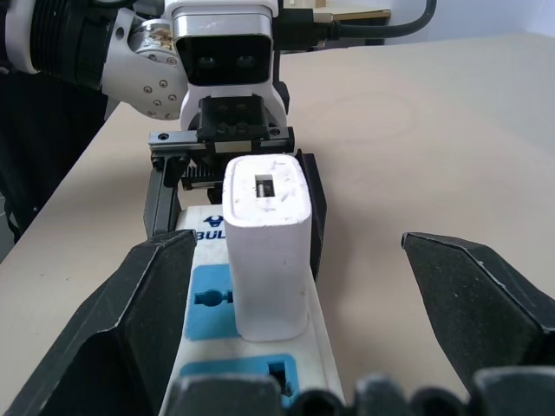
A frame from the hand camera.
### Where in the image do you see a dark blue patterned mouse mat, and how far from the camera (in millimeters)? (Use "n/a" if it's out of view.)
n/a

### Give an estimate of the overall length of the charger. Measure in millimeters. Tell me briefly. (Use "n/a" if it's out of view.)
60 mm or so.

